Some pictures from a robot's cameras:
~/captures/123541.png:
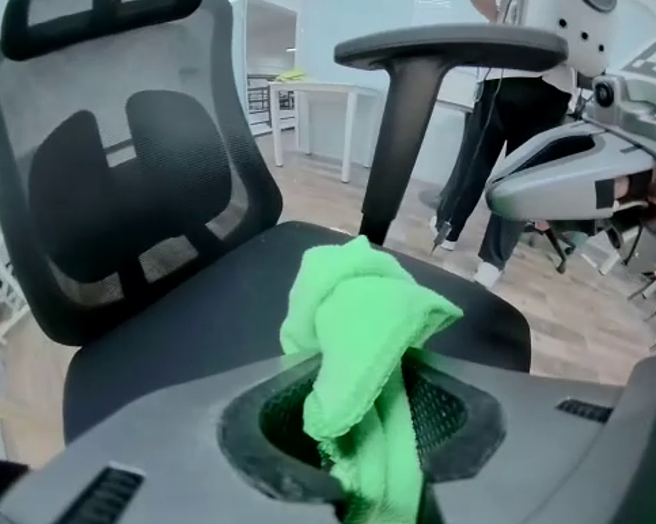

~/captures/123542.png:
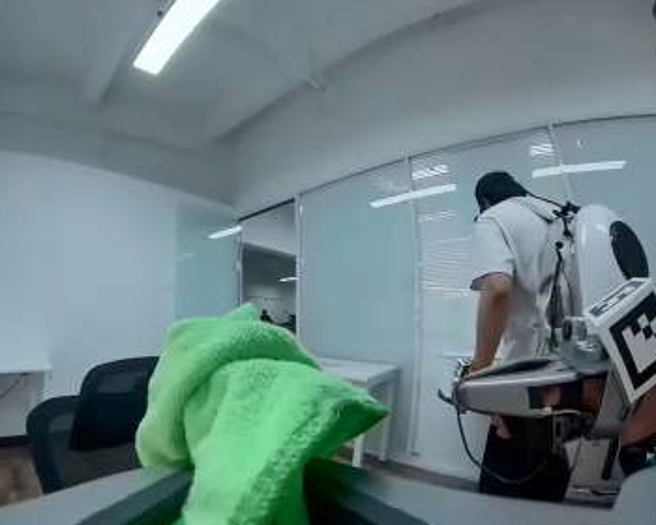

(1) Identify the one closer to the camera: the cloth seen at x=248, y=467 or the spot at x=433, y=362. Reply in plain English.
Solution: Between the cloth seen at x=248, y=467 and the spot at x=433, y=362, the lens is nearest to the cloth seen at x=248, y=467.
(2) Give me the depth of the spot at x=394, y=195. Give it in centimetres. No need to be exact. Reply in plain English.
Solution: The distance from the camera to the spot at x=394, y=195 is 262 cm.
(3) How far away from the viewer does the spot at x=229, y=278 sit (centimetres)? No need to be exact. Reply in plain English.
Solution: In this image, the depth of the spot at x=229, y=278 is roughly 352 cm.
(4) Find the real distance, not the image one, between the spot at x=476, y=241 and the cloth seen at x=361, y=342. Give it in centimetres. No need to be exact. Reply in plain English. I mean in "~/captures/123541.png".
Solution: distance from the spot at x=476, y=241 to the cloth seen at x=361, y=342 is roughly 144 cm
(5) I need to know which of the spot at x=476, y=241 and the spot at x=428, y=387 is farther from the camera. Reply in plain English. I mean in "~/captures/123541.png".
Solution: Measured from the camera, the farther of the spot at x=476, y=241 and the spot at x=428, y=387 is the spot at x=476, y=241.
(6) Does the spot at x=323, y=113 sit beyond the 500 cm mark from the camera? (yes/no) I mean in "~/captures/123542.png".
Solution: No.
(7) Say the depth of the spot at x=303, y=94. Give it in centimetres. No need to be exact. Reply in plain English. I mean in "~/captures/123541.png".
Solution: The spot at x=303, y=94 is at a depth of 196 cm.
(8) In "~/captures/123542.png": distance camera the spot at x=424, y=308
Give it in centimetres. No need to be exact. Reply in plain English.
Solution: The depth of the spot at x=424, y=308 is 230 cm.
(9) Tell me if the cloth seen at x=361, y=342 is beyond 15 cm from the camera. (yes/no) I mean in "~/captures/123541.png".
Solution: No.
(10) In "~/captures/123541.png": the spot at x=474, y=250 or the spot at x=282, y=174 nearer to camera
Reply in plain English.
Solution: Of the spot at x=474, y=250 and the spot at x=282, y=174, the lower depth value goes to the spot at x=474, y=250.
